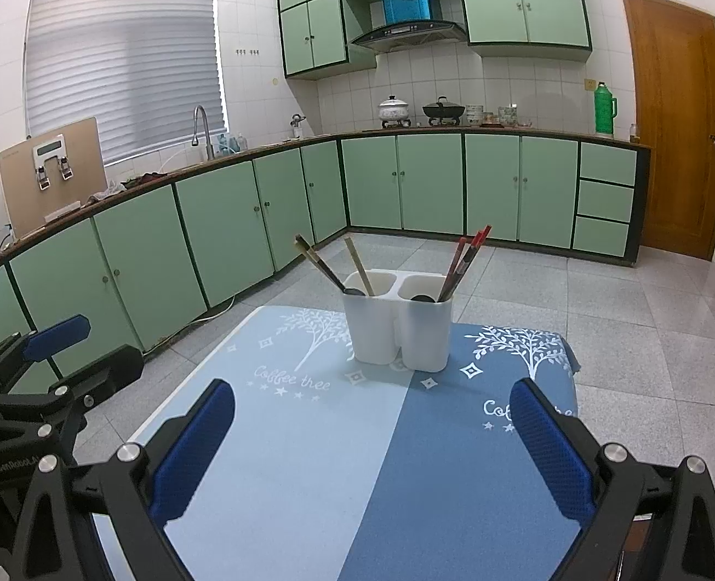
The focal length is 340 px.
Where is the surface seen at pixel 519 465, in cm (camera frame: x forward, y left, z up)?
(30.3, -17.7, -19.5)

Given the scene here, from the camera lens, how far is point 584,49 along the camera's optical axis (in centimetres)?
123.3

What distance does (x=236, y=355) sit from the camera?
0.550 metres

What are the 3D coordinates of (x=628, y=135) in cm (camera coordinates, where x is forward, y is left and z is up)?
(153.1, -182.3, 105.9)

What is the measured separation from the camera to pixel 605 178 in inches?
58.52

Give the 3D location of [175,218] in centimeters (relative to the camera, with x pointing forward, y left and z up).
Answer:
(140.6, 86.8, 33.8)

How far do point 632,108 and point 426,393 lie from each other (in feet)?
8.412

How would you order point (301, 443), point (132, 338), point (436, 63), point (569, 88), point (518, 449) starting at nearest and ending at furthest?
point (518, 449), point (301, 443), point (132, 338), point (569, 88), point (436, 63)

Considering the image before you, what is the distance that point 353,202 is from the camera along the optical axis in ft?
8.346

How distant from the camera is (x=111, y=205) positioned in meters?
1.115

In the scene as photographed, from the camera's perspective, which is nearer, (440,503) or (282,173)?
(440,503)

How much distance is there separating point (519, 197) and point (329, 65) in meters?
1.725

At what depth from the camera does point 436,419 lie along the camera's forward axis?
1.273 ft

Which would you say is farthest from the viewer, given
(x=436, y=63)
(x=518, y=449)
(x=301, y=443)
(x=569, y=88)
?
(x=436, y=63)

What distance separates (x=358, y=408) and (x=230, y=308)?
1.532m

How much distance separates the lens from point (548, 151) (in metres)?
1.620

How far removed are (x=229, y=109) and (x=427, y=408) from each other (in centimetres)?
245.0

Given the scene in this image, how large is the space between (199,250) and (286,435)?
1412 millimetres

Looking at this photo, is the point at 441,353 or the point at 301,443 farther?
the point at 441,353

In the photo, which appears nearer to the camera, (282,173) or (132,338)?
(132,338)

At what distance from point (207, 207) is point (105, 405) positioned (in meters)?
1.086

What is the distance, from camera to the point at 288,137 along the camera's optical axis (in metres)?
2.613

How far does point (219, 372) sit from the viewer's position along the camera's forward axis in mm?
511
